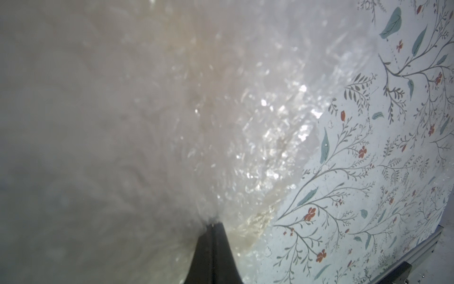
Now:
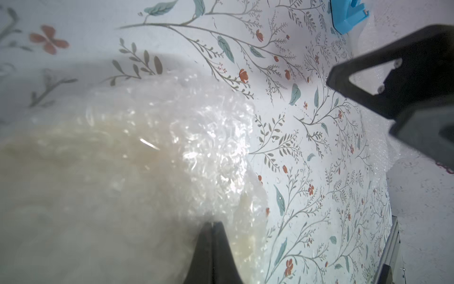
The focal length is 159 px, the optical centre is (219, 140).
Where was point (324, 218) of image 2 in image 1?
[363, 188]
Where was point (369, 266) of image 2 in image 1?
[388, 255]
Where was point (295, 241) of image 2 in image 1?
[325, 194]
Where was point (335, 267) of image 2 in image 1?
[354, 238]
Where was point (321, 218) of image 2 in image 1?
[361, 187]
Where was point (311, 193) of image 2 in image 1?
[360, 156]
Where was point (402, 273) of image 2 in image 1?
[419, 278]
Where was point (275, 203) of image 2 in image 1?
[318, 147]
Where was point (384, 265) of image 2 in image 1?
[405, 262]
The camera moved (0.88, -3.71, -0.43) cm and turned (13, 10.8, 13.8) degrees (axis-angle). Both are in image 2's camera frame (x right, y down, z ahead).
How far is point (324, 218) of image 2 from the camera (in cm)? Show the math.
Same point in image 1: (363, 188)
Lens distortion: small, but non-square pixels can throw off triangulation
Estimated depth ≈ 21.3 cm
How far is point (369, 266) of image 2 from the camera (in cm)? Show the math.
Same point in image 1: (388, 255)
Lens distortion: small, but non-square pixels can throw off triangulation
Estimated depth ≈ 31.8 cm
